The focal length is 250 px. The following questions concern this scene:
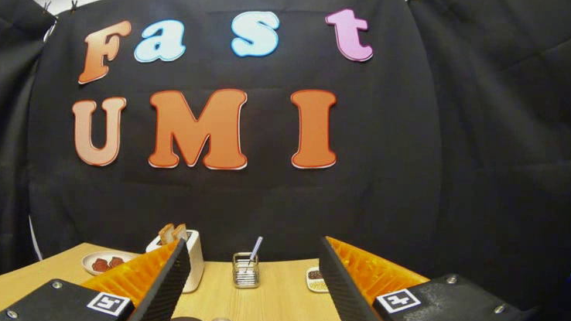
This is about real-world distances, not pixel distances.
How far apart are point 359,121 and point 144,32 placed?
986mm

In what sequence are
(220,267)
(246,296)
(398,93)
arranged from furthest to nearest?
(398,93) → (220,267) → (246,296)

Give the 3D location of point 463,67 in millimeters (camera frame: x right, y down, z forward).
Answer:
(705, -378, 734)

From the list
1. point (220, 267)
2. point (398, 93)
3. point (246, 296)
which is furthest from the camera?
point (398, 93)

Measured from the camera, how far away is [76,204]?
79.5 centimetres

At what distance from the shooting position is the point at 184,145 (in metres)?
0.803

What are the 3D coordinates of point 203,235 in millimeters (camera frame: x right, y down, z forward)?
(-273, 303, 810)

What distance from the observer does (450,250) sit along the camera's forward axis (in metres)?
0.741

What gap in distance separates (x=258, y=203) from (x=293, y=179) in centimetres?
14.9

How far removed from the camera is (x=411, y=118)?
852 mm

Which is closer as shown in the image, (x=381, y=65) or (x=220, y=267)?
(x=220, y=267)

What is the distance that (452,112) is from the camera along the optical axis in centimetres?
80.5

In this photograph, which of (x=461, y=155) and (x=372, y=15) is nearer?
(x=461, y=155)

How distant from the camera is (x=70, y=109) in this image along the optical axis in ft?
2.642

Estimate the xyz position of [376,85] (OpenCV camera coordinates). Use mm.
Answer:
(349, -313, 874)

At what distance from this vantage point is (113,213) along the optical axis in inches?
31.62

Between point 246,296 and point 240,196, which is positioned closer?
point 246,296

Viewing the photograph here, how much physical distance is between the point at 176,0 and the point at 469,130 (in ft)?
4.523

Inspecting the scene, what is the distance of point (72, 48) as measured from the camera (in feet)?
2.707

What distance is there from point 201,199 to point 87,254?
0.541 meters

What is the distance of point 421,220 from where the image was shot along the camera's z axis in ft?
2.732

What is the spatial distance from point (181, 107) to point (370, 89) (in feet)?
2.266

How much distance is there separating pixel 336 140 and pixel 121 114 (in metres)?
0.804
